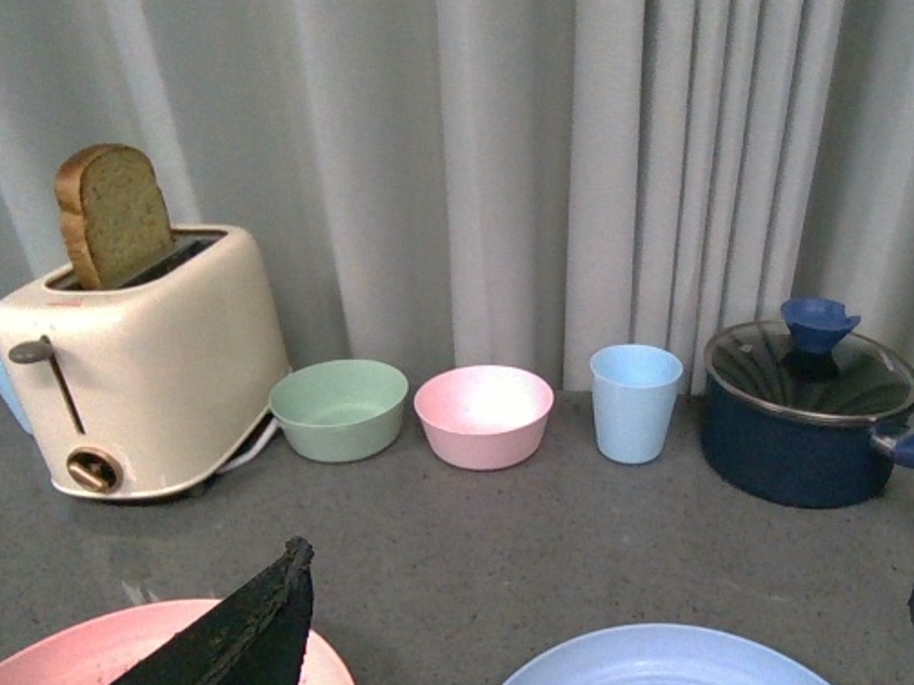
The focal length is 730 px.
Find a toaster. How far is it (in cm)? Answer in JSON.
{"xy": [144, 377], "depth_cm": 49.4}
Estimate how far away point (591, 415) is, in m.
0.66
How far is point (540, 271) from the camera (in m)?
0.67
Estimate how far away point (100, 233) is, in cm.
52.5
